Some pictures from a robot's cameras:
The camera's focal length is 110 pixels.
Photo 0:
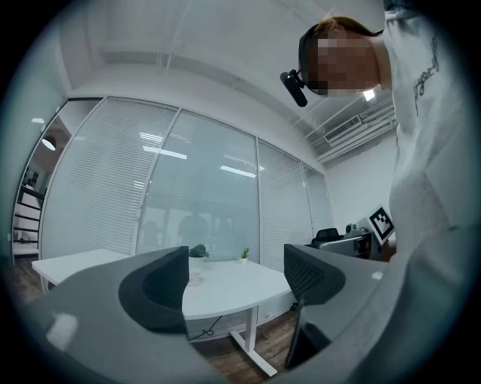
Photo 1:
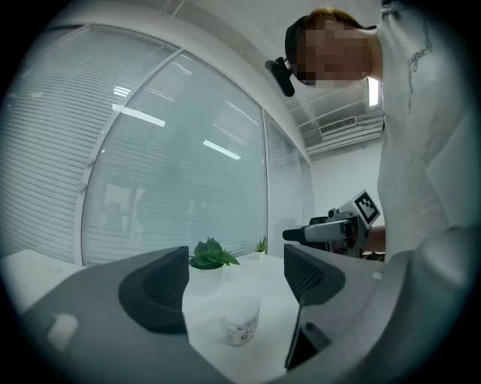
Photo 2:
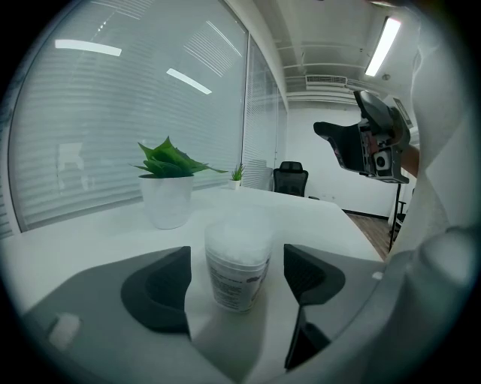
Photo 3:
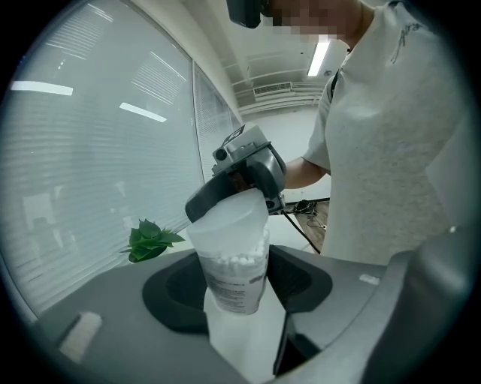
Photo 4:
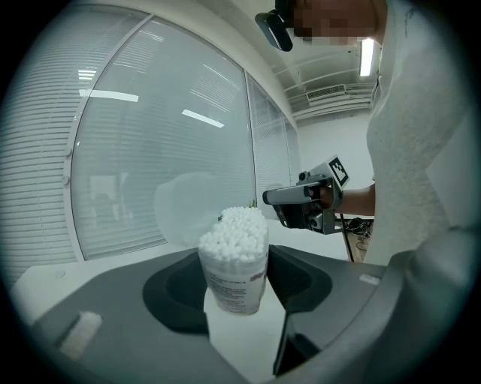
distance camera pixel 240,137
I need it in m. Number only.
0.81
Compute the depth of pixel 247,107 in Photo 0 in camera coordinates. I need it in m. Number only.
1.67
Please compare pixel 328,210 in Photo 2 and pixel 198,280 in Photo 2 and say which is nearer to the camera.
pixel 198,280 in Photo 2
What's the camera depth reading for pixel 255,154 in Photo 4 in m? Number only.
0.96
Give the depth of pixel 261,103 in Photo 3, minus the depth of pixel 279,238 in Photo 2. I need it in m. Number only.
2.13
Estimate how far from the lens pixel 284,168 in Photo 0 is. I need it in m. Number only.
1.62
